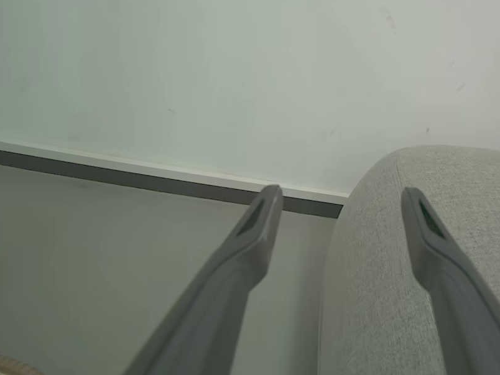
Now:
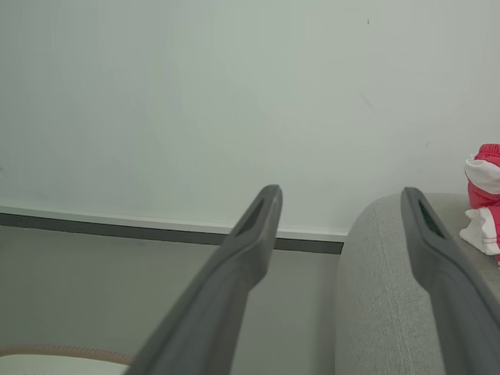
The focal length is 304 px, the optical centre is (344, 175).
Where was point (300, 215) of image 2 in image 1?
[283, 168]
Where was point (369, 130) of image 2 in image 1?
[391, 60]
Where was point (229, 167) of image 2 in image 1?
[195, 92]
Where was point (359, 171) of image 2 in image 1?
[368, 116]
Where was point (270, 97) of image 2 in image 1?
out of view
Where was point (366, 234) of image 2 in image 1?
[391, 201]
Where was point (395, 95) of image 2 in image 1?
[433, 12]
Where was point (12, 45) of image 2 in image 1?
out of view
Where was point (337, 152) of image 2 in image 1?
[343, 87]
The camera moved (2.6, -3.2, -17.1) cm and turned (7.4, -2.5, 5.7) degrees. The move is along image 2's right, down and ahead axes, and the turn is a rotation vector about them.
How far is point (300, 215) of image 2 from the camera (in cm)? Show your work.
Match in image 1: (283, 168)
Lens distortion: small
Without the rotation = (283, 168) rotated by (-7.4, 2.5, -5.7) degrees = (298, 213)
Disparity in x = 298 - 300 = -2 px, too small to triangulate
Estimated depth ≈ 79.3 cm
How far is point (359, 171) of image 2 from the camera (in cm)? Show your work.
Match in image 1: (368, 116)
Lens distortion: small
Without the rotation = (368, 116) rotated by (-7.4, 2.5, -5.7) degrees = (377, 153)
Disparity in x = 377 - 359 = 18 px
Pixels from centre = 377 - 344 = 33 px
Depth = (focal length · move right - pixels from centre · move ahead) / disparity = (304 · 2.6 - 33 · (-17.1)) / 18 = (790.4 - (-564.3)) / 18 = 1354.7 / 18 = 75.3 cm
